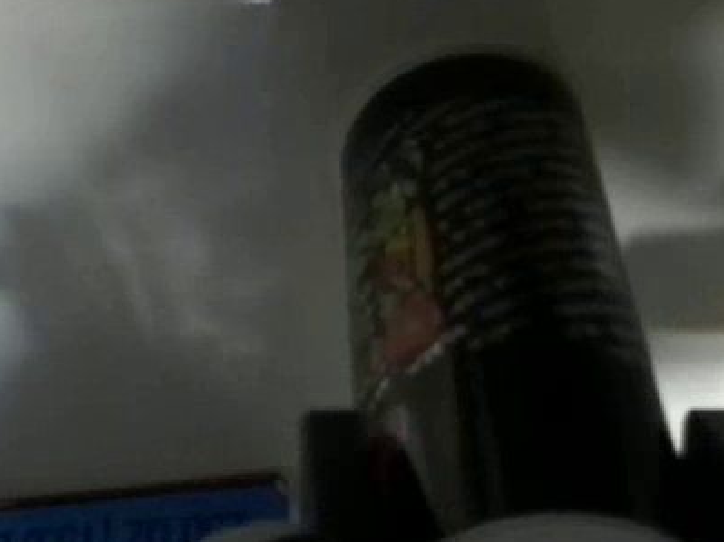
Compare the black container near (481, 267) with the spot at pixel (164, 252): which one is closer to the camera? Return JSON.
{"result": "black container near (481, 267)"}
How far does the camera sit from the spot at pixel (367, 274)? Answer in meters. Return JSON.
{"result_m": 0.188}
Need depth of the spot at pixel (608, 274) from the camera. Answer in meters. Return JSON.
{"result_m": 0.180}
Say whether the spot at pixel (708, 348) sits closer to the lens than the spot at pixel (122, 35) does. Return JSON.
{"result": false}
